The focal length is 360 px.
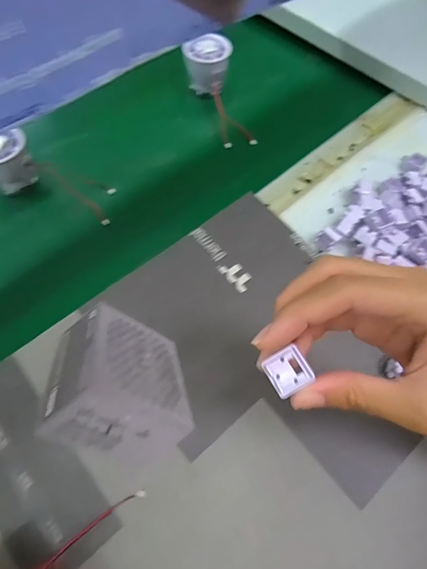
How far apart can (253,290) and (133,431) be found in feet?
0.542

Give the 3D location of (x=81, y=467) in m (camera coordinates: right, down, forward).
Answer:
(-0.104, 0.144, 0.285)

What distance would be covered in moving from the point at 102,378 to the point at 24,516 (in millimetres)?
111

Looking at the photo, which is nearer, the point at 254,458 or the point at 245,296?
the point at 254,458

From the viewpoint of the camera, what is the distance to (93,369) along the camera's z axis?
0.317 meters

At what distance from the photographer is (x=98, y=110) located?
494 millimetres

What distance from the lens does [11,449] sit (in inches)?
11.32

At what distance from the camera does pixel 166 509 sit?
273 mm

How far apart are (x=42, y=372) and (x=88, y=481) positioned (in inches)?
3.85

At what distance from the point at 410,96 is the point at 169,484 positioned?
0.545 meters

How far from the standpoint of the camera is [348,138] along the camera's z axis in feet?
1.521

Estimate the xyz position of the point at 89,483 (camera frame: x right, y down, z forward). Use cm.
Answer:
(-9.6, 15.4, 28.0)

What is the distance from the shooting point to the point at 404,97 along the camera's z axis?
49.2 centimetres

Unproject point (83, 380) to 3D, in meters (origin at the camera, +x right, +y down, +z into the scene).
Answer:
(-0.112, 0.083, 0.313)

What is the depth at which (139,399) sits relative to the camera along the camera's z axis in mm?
307

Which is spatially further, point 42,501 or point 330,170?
point 330,170

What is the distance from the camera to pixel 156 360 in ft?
1.049

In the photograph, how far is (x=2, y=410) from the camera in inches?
11.79

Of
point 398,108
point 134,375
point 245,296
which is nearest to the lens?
point 134,375

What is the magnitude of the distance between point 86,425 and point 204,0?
0.968 feet

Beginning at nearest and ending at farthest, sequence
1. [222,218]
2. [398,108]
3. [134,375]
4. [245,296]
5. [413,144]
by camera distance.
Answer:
[134,375], [245,296], [222,218], [413,144], [398,108]

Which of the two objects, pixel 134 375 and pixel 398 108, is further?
pixel 398 108

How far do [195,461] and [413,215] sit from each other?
0.322 m
